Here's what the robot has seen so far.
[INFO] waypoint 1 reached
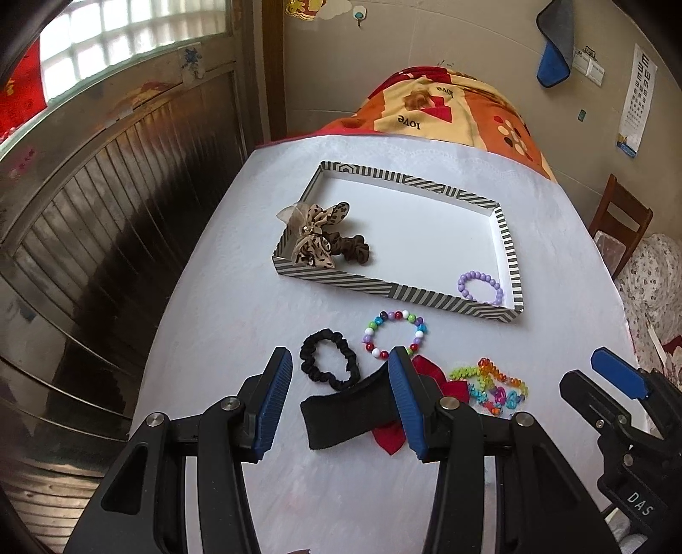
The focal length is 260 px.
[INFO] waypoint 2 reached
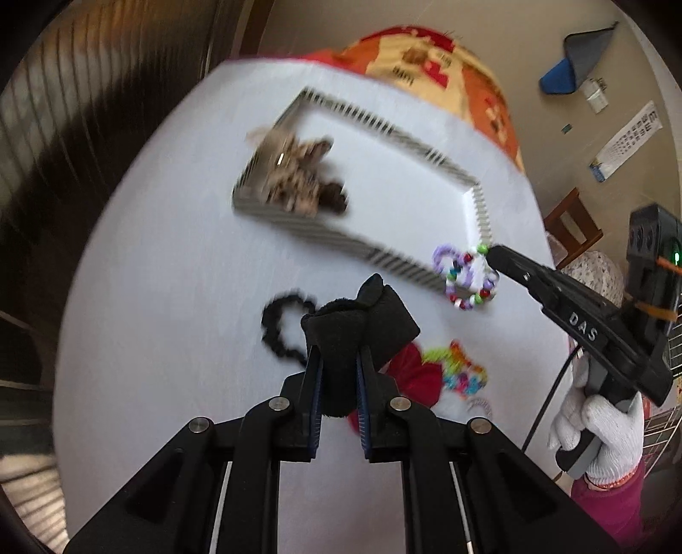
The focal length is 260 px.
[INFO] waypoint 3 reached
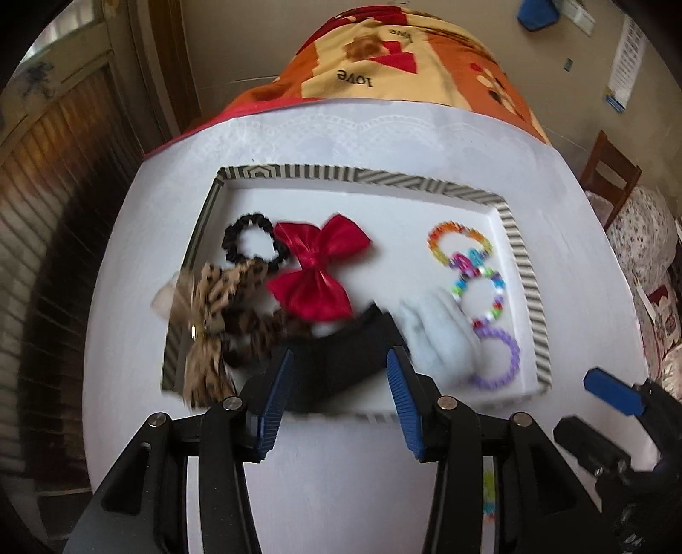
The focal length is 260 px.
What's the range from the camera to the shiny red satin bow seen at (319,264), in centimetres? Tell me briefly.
Estimated at 21.3 cm.
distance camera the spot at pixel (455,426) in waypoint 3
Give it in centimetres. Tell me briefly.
Around 6.5 cm.
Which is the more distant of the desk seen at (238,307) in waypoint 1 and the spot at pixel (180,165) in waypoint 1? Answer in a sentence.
The spot at pixel (180,165) in waypoint 1 is more distant.
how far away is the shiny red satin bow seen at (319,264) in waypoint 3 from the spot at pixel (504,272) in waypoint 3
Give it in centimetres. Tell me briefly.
Just about 20.9 cm.
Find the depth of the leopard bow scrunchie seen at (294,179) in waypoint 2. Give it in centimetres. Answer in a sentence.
I'd estimate 21.5 cm.
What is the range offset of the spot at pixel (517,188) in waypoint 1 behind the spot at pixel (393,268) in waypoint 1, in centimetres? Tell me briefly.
Roughly 10.2 cm.
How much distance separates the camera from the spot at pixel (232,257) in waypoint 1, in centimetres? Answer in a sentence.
That's 34.7 cm.
